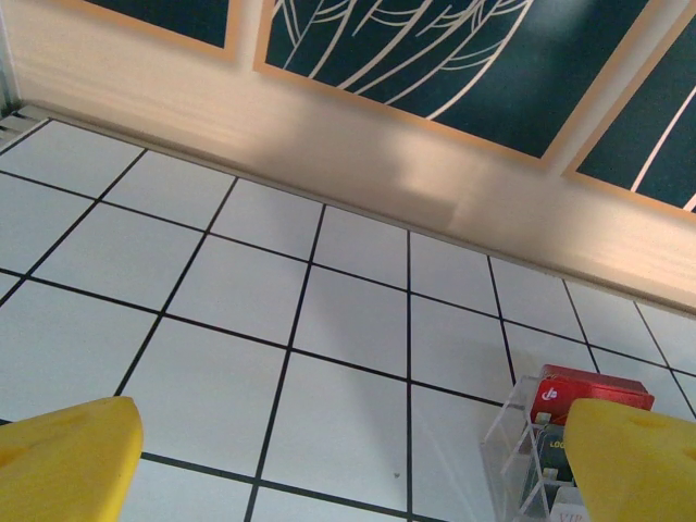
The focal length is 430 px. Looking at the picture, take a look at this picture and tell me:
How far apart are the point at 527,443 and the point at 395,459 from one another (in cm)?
8.9

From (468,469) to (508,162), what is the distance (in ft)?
1.044

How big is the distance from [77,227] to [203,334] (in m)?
0.149

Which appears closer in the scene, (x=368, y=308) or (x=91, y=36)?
(x=368, y=308)

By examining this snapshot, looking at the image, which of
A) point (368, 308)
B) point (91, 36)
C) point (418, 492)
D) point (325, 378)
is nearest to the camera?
point (418, 492)

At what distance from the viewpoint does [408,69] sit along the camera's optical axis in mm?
418

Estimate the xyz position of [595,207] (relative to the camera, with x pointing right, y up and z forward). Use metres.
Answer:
(0.289, 0.065, 0.494)

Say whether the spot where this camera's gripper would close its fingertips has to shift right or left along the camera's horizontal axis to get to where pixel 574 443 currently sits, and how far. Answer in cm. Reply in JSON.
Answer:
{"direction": "right", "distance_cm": 4.7}

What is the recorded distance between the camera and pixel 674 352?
0.478m

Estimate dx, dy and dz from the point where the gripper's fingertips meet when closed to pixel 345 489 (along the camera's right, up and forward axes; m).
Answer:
(-0.002, -0.110, 0.179)

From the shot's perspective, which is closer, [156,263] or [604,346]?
[156,263]

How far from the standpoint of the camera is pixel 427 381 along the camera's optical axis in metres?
0.352

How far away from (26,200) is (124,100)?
165 millimetres

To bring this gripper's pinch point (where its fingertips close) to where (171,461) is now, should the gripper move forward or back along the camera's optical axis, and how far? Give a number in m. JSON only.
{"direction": "forward", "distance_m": 0.161}

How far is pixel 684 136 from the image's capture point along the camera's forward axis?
43.3cm

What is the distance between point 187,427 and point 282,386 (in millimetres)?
69

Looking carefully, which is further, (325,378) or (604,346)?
(604,346)

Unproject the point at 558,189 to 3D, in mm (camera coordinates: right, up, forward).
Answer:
(241, 83, 484)

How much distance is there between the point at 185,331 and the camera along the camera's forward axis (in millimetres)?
319

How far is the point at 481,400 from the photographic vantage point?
353 mm

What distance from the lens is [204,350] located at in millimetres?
312

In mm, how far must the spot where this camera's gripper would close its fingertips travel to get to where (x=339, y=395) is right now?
234

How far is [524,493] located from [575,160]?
1.133ft

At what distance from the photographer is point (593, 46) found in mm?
389

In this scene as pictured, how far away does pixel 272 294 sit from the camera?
36.8cm

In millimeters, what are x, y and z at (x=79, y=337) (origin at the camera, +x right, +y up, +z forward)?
(-182, -51, 291)

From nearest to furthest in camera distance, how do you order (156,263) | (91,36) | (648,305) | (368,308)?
(156,263)
(368,308)
(91,36)
(648,305)
